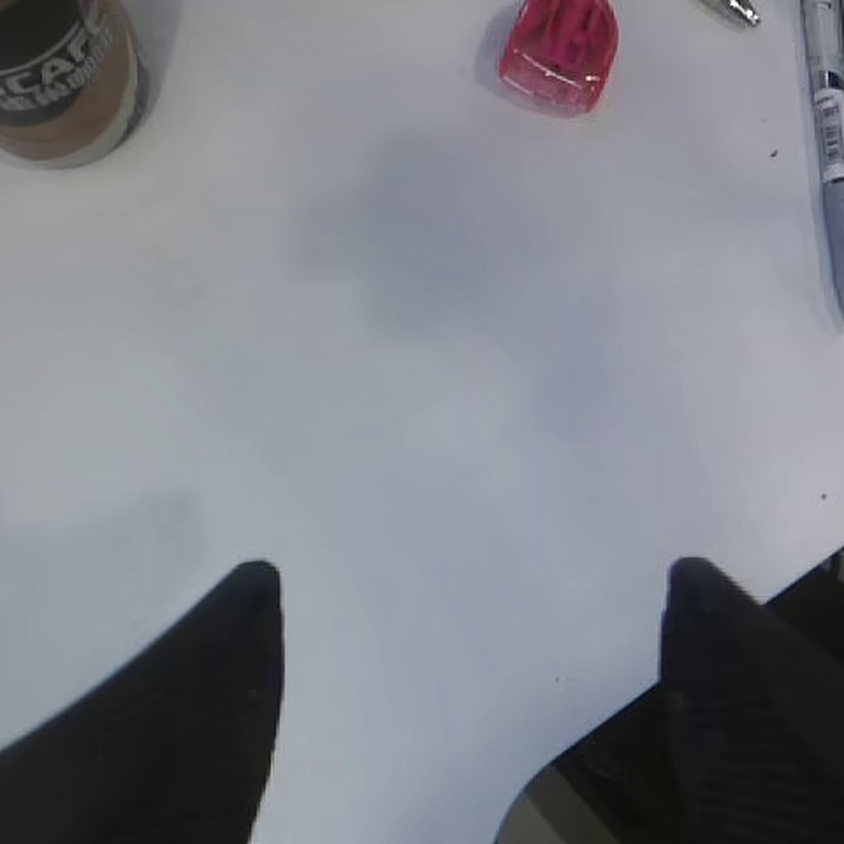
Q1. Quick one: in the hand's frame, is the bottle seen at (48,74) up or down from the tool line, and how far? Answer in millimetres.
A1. up 69mm

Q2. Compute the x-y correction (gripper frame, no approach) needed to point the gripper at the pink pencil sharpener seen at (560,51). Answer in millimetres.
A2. right 31mm, then up 75mm

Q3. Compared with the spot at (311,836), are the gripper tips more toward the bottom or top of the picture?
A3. top

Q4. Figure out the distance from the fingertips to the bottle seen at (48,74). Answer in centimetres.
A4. about 19.6cm

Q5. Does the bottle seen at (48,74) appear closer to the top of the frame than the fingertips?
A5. yes

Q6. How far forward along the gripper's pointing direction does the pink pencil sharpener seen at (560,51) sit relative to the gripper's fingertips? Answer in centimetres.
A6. about 21.9cm

